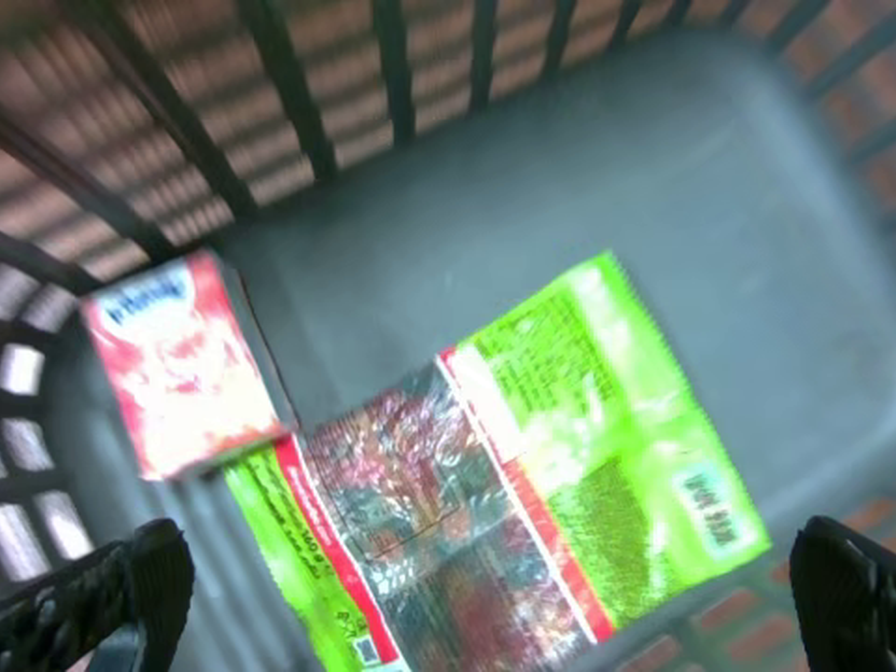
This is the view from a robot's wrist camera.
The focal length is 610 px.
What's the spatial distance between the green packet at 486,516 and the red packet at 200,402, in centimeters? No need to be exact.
11 cm.

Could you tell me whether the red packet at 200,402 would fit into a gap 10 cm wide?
Yep.

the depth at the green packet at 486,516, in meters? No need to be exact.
0.23 m.

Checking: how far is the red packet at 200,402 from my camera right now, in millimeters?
222 mm.

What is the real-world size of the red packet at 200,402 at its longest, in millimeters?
76 mm.

